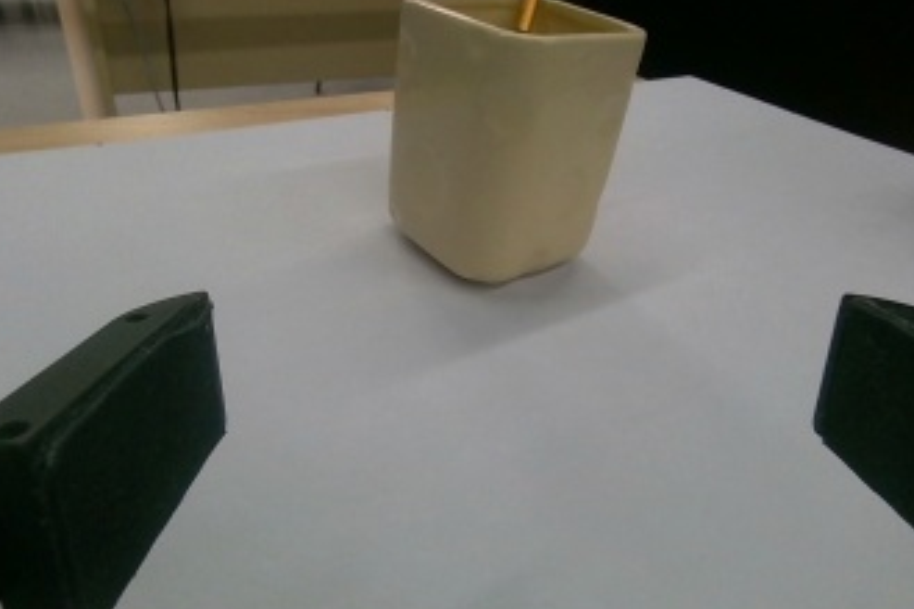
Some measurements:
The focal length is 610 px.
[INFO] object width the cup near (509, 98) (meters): 0.097
